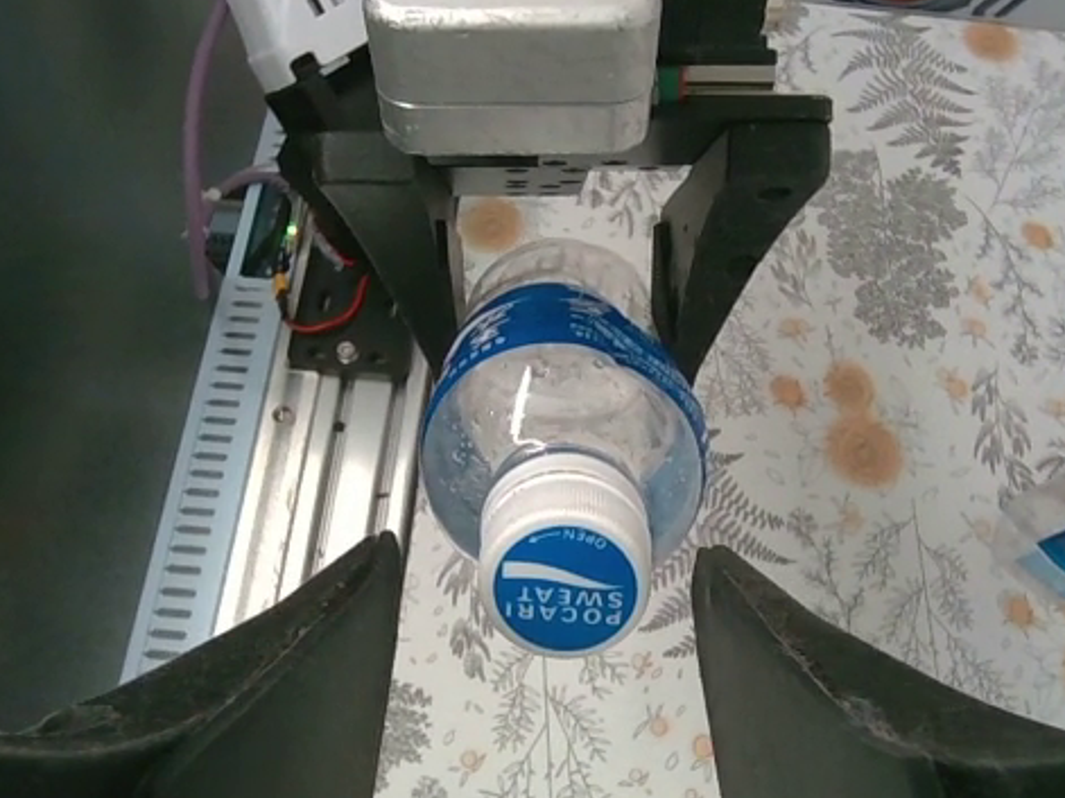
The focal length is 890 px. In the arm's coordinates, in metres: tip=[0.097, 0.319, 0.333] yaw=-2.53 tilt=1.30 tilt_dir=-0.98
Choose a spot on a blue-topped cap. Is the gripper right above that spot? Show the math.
Blue-topped cap: at (566, 561)
Where the gripper would land: (545, 562)
Gap right in the picture ≈ 0.004 m
Gap up in the picture ≈ 0.000 m
Picture right, in the arm's axes = (cos(yaw), sin(yaw)) = (cos(-2.53), sin(-2.53)) = (-0.819, -0.574)
Picture up, in the arm's axes = (-sin(yaw), cos(yaw)) = (0.574, -0.819)
Move = gap right × picture right + gap up × picture up = 0.004 × (-0.819, -0.574) + 0.000 × (0.574, -0.819) = (-0.003, -0.002) m
Goal = tip + move = (0.097, 0.319) + (-0.003, -0.002) = (0.094, 0.317) m
Distance to move = √((-0.003)² + (-0.002)²) = 0.004 m
Lined up (within 0.02 m)? 0.004 < 0.02, so yes
